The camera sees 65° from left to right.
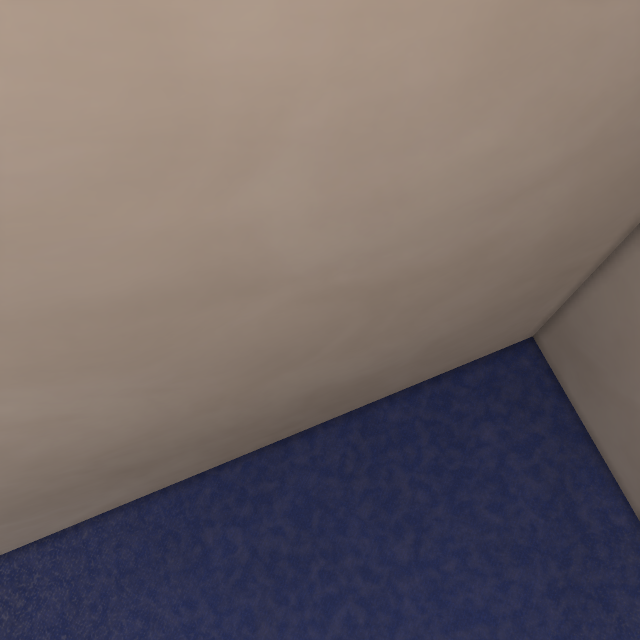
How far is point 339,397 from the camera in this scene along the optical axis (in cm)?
156.1

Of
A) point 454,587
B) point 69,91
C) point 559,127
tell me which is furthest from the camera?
point 454,587

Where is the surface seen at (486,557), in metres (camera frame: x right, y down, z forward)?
(0.547, 0.781, 1.643)

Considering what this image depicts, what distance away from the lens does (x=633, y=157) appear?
2.540 ft

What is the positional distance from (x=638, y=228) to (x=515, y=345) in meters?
0.816

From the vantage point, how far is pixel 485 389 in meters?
1.822

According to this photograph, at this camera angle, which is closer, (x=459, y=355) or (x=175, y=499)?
(x=459, y=355)

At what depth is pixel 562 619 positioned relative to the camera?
1.562 metres

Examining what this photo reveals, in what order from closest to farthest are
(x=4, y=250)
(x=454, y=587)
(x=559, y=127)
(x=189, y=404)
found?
(x=4, y=250) < (x=559, y=127) < (x=189, y=404) < (x=454, y=587)

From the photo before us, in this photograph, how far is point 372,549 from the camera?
1.690 m

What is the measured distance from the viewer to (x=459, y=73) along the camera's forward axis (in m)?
0.464

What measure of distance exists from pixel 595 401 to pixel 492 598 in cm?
71.2

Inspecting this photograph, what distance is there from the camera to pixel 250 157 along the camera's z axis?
46.1 centimetres

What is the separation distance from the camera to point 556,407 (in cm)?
177.3

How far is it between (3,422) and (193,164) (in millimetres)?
597

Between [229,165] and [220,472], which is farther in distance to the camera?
[220,472]

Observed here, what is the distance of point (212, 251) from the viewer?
22.66 inches

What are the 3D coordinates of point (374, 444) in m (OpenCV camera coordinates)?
(0.197, 0.449, 1.803)

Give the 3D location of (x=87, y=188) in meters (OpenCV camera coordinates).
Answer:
(-0.196, -0.111, 0.422)

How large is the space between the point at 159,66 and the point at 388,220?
1.243 feet

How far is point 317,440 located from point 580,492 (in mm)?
906

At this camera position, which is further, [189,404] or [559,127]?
[189,404]

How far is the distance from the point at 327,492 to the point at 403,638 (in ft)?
1.648
